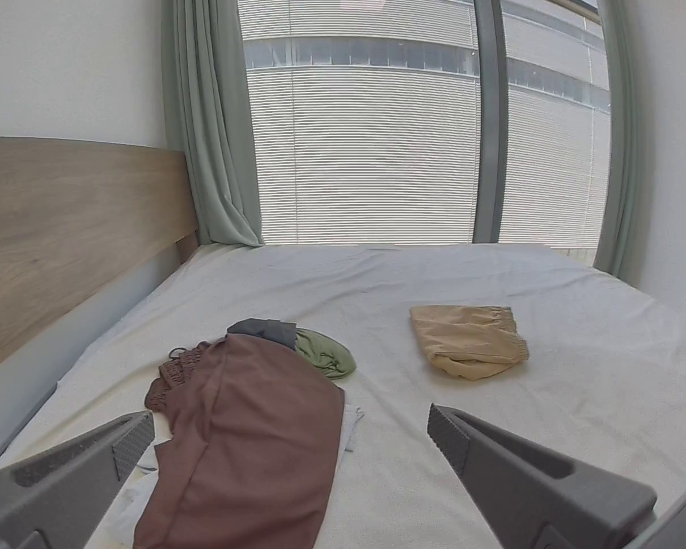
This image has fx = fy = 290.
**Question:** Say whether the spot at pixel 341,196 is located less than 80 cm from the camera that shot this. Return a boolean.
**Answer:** false

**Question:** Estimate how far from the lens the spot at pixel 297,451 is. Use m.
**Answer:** 0.345 m

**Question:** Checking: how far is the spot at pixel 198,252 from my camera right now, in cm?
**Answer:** 120.2 cm

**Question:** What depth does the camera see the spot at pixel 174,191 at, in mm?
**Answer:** 1084 mm

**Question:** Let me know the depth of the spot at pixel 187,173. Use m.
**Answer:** 1.221 m

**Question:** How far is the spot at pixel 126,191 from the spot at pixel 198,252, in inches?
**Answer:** 19.7 in

